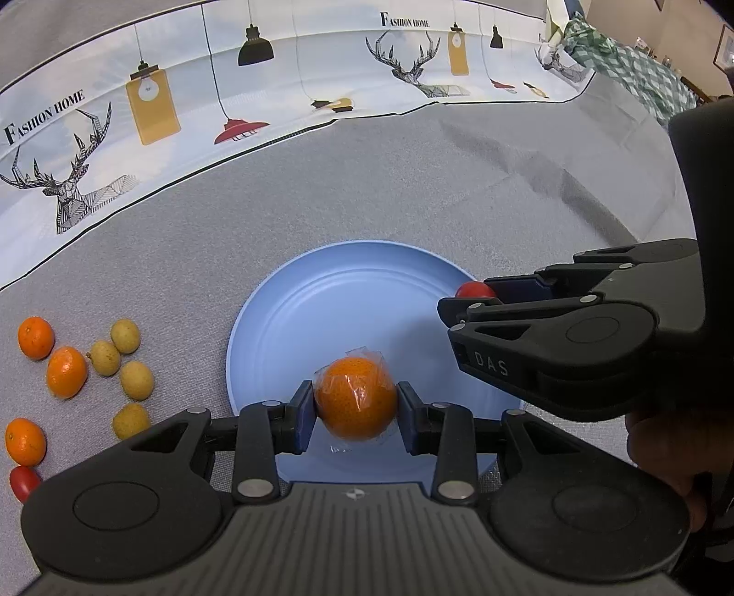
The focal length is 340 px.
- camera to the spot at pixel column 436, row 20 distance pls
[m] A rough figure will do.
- 0.50 metres.
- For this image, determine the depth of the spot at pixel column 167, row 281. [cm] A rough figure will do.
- 26 centimetres.
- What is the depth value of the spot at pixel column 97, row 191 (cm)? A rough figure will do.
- 32 centimetres.
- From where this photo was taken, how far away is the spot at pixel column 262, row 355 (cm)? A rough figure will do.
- 23 centimetres.
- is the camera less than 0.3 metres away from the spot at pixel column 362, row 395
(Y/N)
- Y.
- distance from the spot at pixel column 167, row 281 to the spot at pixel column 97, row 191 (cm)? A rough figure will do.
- 21 centimetres.
